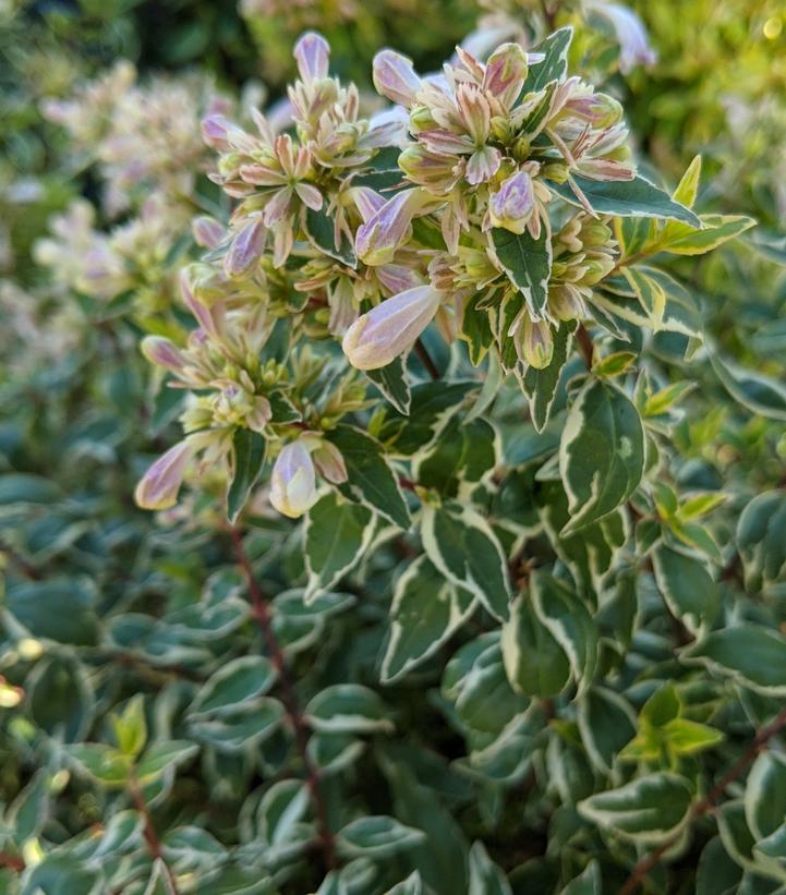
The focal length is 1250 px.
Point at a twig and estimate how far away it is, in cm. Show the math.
Position in the image: (288, 698)
Opposite edges: (236, 528), (334, 865)
Apparent span = √((334 - 236)² + (865 - 528)²) = 351 px
Physical span ≈ 8.6 cm
Distance = focal length · physical span / apparent span = 1250 · 8.6 / 351 = 30.6 cm
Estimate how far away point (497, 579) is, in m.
0.234
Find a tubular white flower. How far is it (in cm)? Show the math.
Position in the image: (390, 327)
Opposite edges: (349, 360), (437, 291)
Apparent span = √((437 - 349)² + (360 - 291)²) = 112 px
Physical span ≈ 1.8 cm
Distance = focal length · physical span / apparent span = 1250 · 1.8 / 112 = 20.1 cm
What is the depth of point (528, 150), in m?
0.196
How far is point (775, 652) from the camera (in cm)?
25.2
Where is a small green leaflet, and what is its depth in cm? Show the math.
Position in the image: (600, 454)
Opposite edges: (588, 524), (611, 383)
Apparent span = √((611 - 588)² + (524 - 383)²) = 143 px
Physical span ≈ 2.5 cm
Distance = focal length · physical span / apparent span = 1250 · 2.5 / 143 = 21.9 cm
